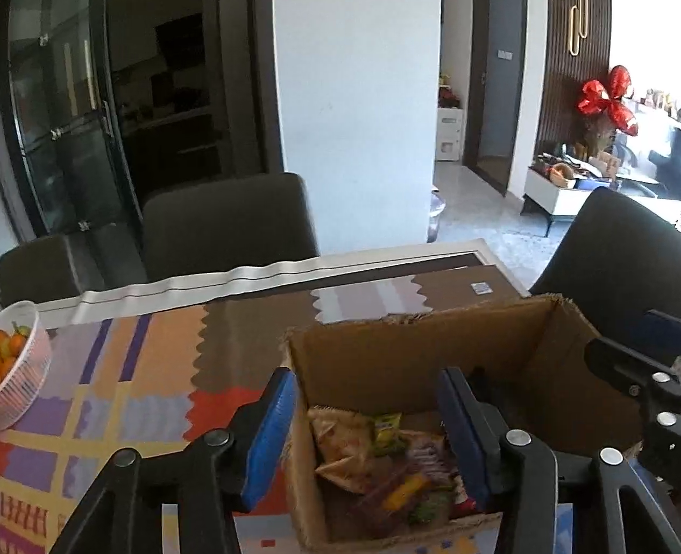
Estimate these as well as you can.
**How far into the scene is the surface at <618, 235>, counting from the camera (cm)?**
Approximately 51.8cm.

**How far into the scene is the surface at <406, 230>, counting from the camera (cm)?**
Approximately 146.7cm.

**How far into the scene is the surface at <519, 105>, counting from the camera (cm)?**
Approximately 204.6cm.

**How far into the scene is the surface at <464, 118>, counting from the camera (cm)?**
Approximately 302.2cm.

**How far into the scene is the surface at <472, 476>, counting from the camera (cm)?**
Approximately 7.1cm.

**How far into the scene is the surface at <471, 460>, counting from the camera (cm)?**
Approximately 7.4cm.

